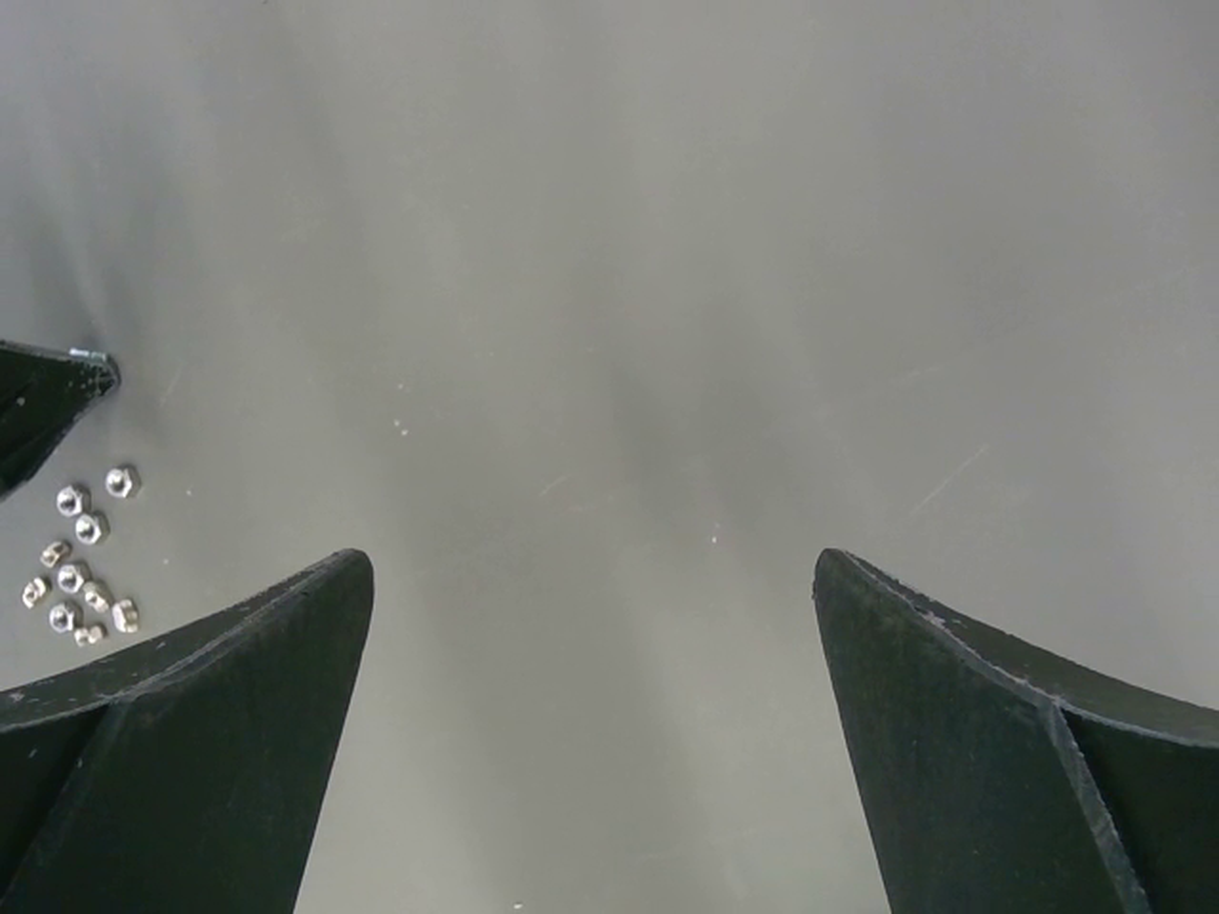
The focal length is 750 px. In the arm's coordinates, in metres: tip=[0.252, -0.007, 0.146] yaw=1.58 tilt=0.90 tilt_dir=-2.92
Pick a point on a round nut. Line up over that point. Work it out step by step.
Round nut: at (73, 576)
Where the gripper would land: (687, 518)
Offset right in the picture ≈ -0.289 m
Offset up in the picture ≈ -0.034 m
Picture right, in the arm's axes = (cos(yaw), sin(yaw)) = (cos(1.58), sin(1.58)) = (-0.009, 1.000)
Picture up, in the arm's axes = (-sin(yaw), cos(yaw)) = (-1.000, -0.009)
Move = offset right × picture right + offset up × picture up = -0.289 × (-0.009, 1.000) + (-0.034) × (-1.000, -0.009) = (0.037, -0.289) m
Goal = tip + move = (0.252, -0.007) + (0.037, -0.289) = (0.289, -0.296) m
Distance to move = √(0.037² + (-0.289)²) = 0.291 m
Lined up to begin with (within 0.02 m)? 0.291 ≥ 0.02, so no
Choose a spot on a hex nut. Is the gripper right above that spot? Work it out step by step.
Hex nut: at (120, 480)
Where the gripper would land: (687, 518)
Offset right in the picture ≈ -0.261 m
Offset up in the picture ≈ 0.010 m
Picture right, in the arm's axes = (cos(yaw), sin(yaw)) = (cos(1.58), sin(1.58)) = (-0.009, 1.000)
Picture up, in the arm's axes = (-sin(yaw), cos(yaw)) = (-1.000, -0.009)
Move = offset right × picture right + offset up × picture up = -0.261 × (-0.009, 1.000) + 0.010 × (-1.000, -0.009) = (-0.008, -0.261) m
Goal = tip + move = (0.252, -0.007) + (-0.008, -0.261) = (0.244, -0.268) m
Distance to move = √((-0.008)² + (-0.261)²) = 0.261 m
Lined up (within 0.02 m)? 0.261 ≥ 0.02, so no
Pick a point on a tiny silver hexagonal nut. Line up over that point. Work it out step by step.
Tiny silver hexagonal nut: at (90, 524)
Where the gripper would land: (687, 518)
Offset right in the picture ≈ -0.279 m
Offset up in the picture ≈ -0.010 m
Picture right, in the arm's axes = (cos(yaw), sin(yaw)) = (cos(1.58), sin(1.58)) = (-0.009, 1.000)
Picture up, in the arm's axes = (-sin(yaw), cos(yaw)) = (-1.000, -0.009)
Move = offset right × picture right + offset up × picture up = -0.279 × (-0.009, 1.000) + (-0.010) × (-1.000, -0.009) = (0.013, -0.279) m
Goal = tip + move = (0.252, -0.007) + (0.013, -0.279) = (0.265, -0.286) m
Distance to move = √(0.013² + (-0.279)²) = 0.279 m
Lined up to begin with (within 0.02 m)? 0.279 ≥ 0.02, so no
